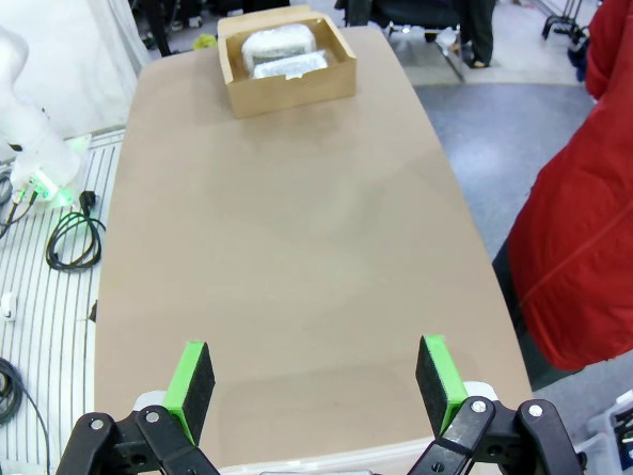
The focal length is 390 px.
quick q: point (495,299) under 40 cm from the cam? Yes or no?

no

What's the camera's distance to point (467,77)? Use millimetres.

around 2172 mm

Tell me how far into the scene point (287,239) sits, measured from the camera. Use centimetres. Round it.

around 57 cm

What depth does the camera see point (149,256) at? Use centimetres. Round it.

around 57 cm

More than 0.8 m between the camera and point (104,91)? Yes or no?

yes

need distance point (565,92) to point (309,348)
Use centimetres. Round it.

around 263 cm

